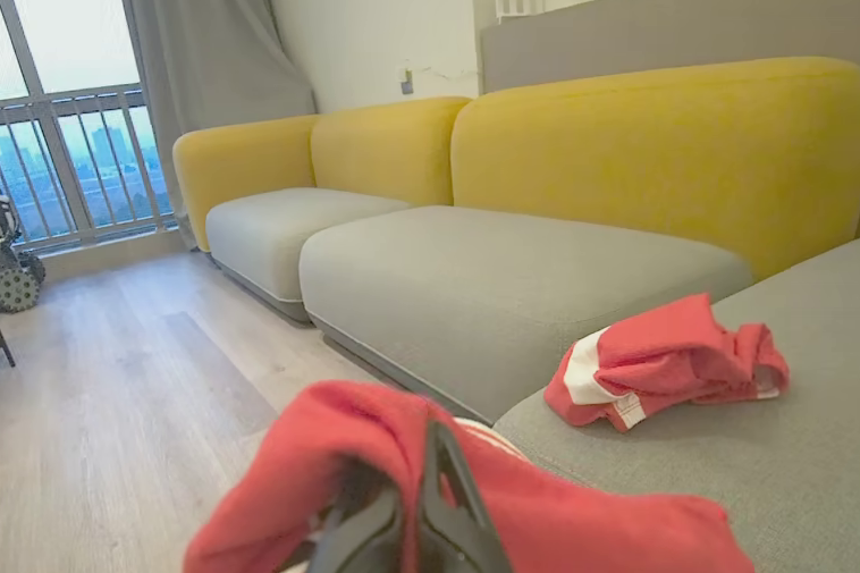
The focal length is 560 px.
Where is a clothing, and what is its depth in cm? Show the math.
Pixel: (662, 361)
Edge pixels: (546, 389), (770, 337)
Span in pixels = √((770 − 546)² + (389 − 337)²) = 230 px
True span ≈ 22.0 cm
Depth = focal length × true span / span in pixels = 560 × 22.0 / 230 = 53.6 cm
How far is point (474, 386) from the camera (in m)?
1.069
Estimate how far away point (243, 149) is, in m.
2.759
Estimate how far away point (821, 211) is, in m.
1.103
